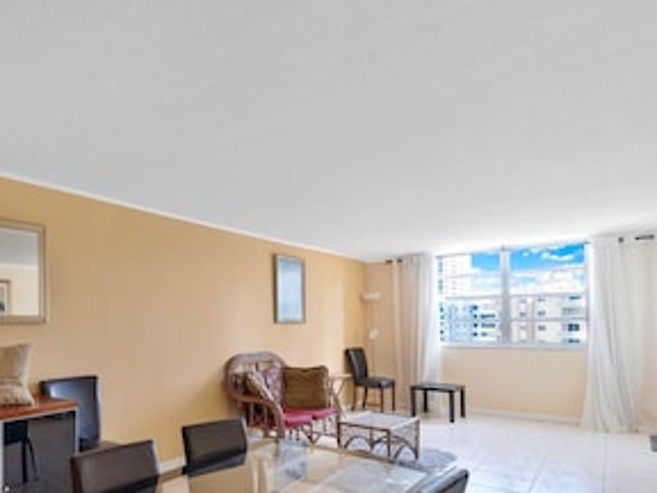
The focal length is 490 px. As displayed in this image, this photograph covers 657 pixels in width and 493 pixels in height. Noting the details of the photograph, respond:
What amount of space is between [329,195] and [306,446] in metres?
1.98

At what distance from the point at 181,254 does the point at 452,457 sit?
3033 mm

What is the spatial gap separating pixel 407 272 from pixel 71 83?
5.85m

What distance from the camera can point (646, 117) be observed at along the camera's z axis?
120 inches

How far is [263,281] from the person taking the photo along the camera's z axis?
541 cm

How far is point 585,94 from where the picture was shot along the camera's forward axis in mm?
2666

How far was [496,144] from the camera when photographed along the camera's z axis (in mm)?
3229

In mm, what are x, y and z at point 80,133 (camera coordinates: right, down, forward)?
(-1321, -591, 2437)

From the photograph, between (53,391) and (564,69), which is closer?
(564,69)

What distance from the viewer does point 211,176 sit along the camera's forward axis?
3.34 metres

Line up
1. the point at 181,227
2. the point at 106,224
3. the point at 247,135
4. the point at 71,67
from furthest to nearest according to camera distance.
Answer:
the point at 181,227
the point at 106,224
the point at 247,135
the point at 71,67

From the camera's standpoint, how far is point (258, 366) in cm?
486

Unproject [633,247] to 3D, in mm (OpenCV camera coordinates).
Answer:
(3095, 131, 6480)

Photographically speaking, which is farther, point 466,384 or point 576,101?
point 466,384

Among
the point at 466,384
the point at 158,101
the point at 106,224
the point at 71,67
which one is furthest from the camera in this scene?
the point at 466,384

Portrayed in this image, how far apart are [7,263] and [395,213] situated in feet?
10.8

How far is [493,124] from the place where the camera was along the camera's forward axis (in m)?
2.91

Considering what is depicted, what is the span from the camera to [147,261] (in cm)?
390

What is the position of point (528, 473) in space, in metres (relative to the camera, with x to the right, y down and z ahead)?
(1.55, 1.93, 4.40)

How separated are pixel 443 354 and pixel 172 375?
4337 millimetres

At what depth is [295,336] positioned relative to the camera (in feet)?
19.4

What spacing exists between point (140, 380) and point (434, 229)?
11.2ft

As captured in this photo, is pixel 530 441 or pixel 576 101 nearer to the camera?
pixel 576 101
